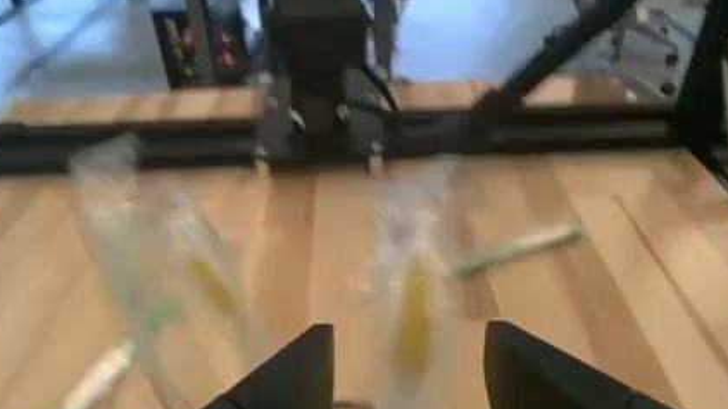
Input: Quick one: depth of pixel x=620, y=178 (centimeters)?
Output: 50.9 cm
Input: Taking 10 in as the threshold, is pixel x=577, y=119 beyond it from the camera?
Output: yes
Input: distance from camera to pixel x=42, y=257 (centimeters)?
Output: 44.0 cm
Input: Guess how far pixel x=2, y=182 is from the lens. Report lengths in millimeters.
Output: 539 mm
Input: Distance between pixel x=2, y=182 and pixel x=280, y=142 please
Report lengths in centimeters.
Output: 27.3 cm
